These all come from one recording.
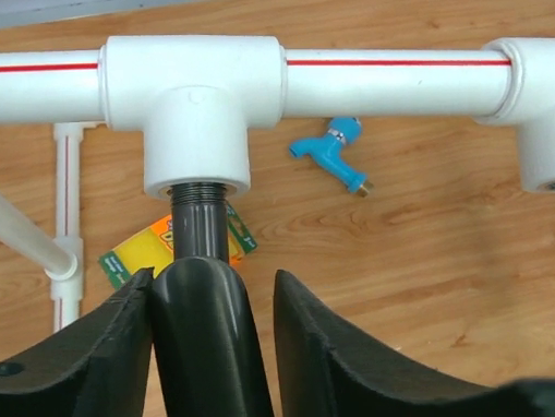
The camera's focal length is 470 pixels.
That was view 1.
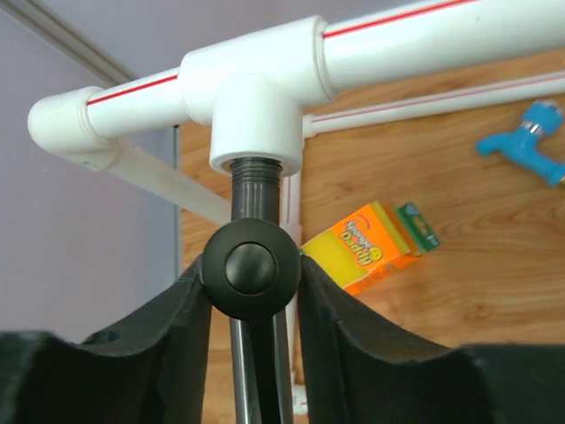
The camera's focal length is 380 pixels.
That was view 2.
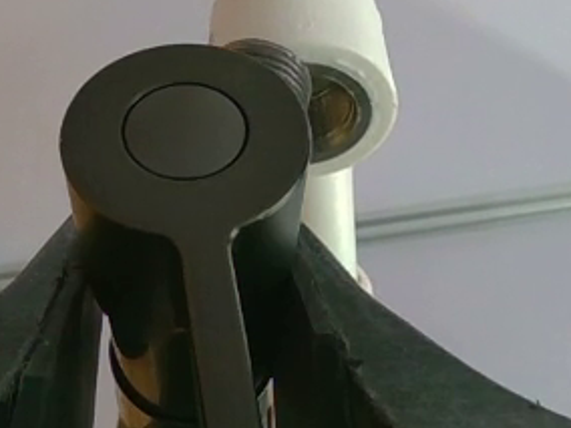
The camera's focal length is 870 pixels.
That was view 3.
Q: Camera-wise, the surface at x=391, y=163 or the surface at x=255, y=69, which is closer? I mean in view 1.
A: The surface at x=255, y=69.
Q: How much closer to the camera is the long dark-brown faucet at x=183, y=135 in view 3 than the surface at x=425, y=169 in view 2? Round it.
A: 0.40 metres.
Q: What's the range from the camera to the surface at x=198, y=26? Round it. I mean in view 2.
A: 0.60 metres.
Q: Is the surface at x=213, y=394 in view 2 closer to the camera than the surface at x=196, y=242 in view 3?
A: No.
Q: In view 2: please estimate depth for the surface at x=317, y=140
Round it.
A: 0.58 metres.
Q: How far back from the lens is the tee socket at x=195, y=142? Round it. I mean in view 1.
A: 0.15 metres.
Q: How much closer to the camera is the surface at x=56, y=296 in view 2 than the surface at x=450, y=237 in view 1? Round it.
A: 0.14 metres.
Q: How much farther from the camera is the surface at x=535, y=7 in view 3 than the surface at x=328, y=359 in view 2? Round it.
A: 0.69 metres.
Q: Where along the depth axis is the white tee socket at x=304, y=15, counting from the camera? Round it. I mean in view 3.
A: 0.17 metres.
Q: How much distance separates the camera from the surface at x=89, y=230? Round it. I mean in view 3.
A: 0.10 metres.
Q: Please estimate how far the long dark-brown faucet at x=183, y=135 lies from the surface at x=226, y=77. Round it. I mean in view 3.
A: 0.01 metres.
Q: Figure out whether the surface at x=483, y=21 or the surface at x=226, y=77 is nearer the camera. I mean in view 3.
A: The surface at x=226, y=77.
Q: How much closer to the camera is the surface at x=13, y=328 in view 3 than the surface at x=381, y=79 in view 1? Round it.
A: 0.08 metres.
